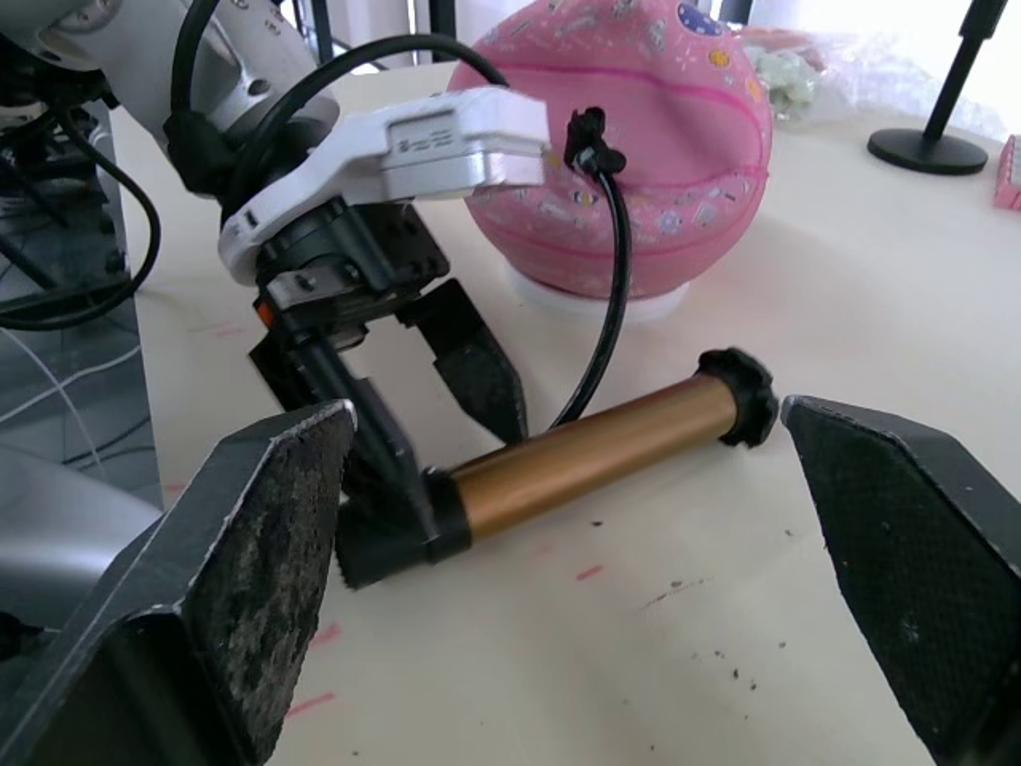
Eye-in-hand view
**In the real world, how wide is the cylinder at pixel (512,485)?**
about 1.1 in

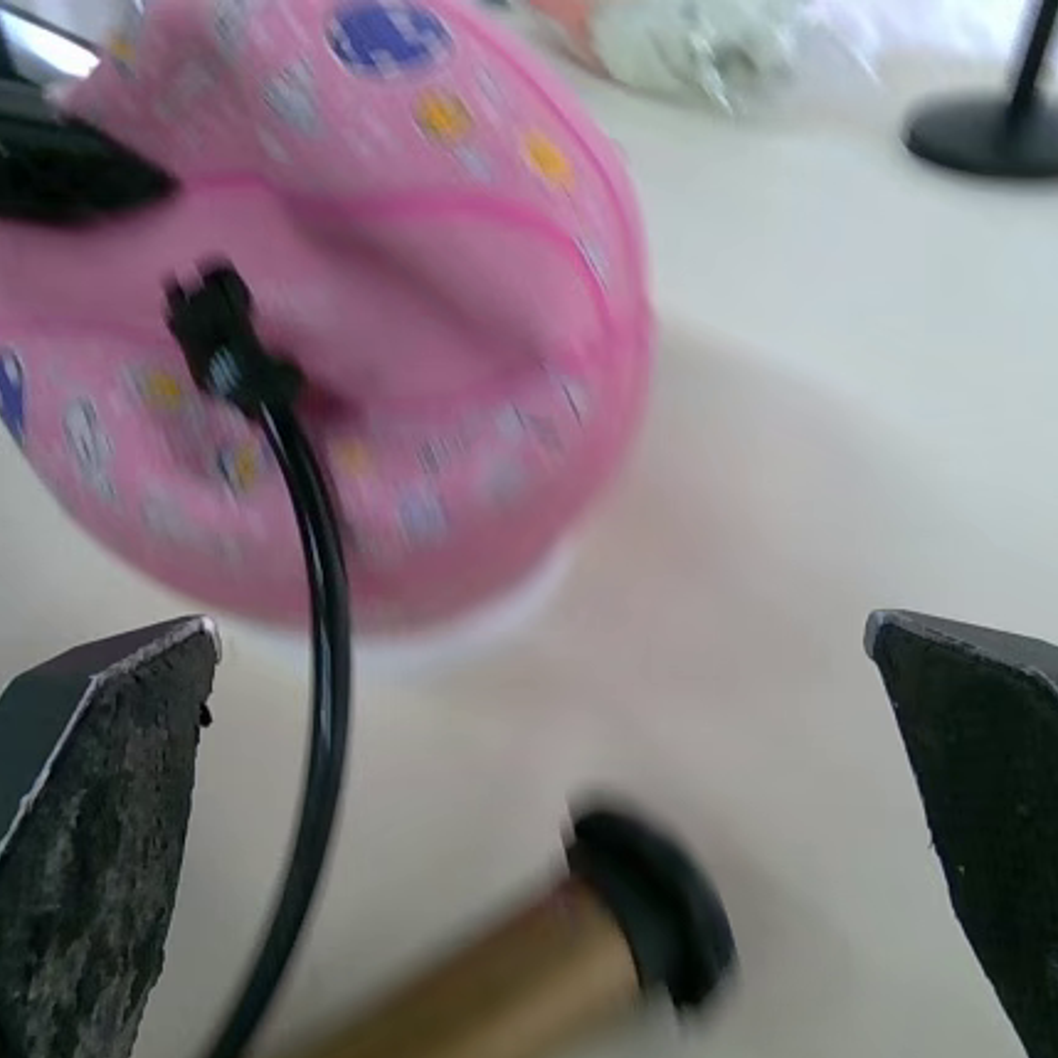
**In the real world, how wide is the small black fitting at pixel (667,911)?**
about 0.8 in

